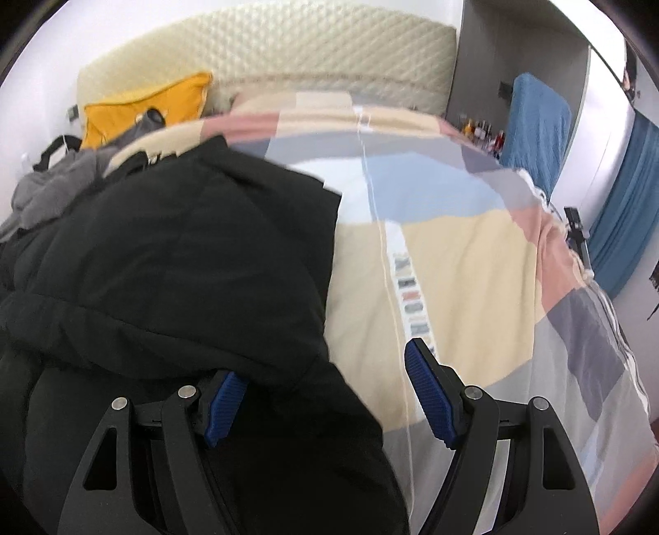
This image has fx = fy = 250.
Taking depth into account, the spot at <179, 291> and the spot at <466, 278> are 268 millimeters apart.
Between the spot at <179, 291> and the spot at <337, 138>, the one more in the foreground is the spot at <179, 291>.
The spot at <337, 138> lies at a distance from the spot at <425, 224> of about 280 millimeters.
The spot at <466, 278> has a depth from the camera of 251 millimeters.
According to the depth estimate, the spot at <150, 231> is 122 millimeters from the camera.
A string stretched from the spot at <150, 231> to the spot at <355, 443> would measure 172 millimeters.
